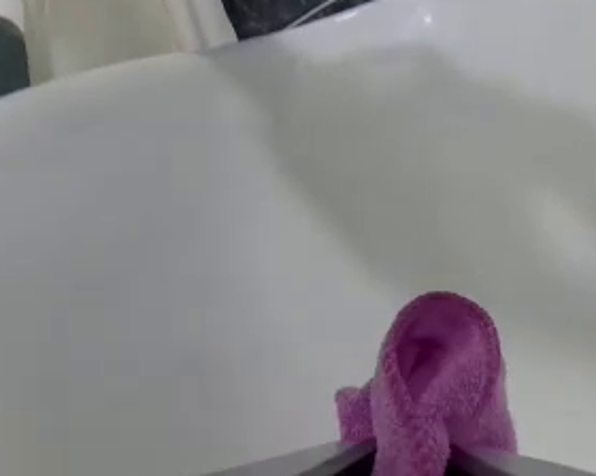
> What depth would a depth sensor at the camera report for the spot at pixel x=467, y=404? Measure in mm. Just the number.
83
> Looking at this photo, what's the depth of the cloth at pixel x=422, y=430? Measure in mm. Just the number.
77
> The spot at pixel x=333, y=45 is how far from the camera? Measure in mm. Just the number.
252
> Can you tell how far the spot at pixel x=181, y=56 is from the camera? Measure in mm. Just the number.
316
> Tell me the distance from the viewpoint to the spot at pixel x=386, y=402. Measure in mm. Just the number.
87
